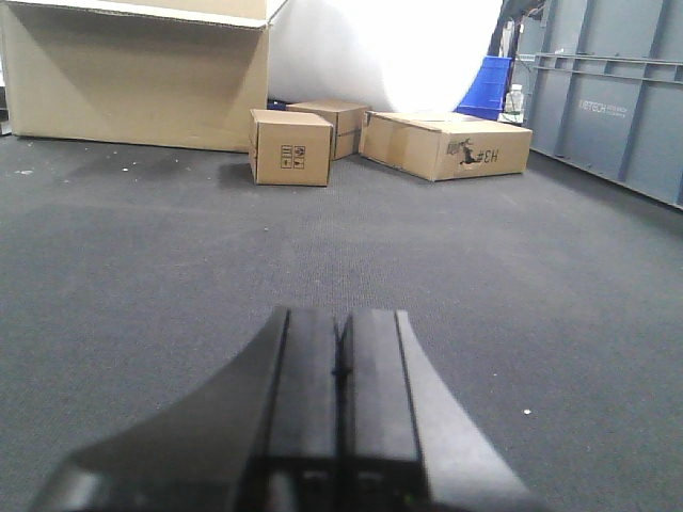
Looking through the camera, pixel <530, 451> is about 311 mm away.
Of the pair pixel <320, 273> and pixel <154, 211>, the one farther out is pixel <154, 211>.
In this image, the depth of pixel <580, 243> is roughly 676 mm.
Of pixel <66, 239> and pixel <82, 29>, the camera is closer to pixel <66, 239>.
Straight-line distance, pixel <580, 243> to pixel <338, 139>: 492 mm.
